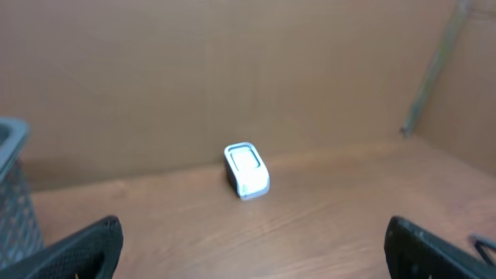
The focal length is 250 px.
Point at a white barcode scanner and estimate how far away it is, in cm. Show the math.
Pixel: (246, 170)
Edges: (238, 143), (254, 197)
Apparent span = sqrt((254 - 238)**2 + (197 - 143)**2) = 56 px
Actual span ~ 15.1 cm
Distance from the camera = focal length * actual span / apparent span = 250 * 15.1 / 56 = 67.4 cm
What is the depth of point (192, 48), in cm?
58.7
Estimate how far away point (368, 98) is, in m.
0.873
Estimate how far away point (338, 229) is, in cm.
59.2
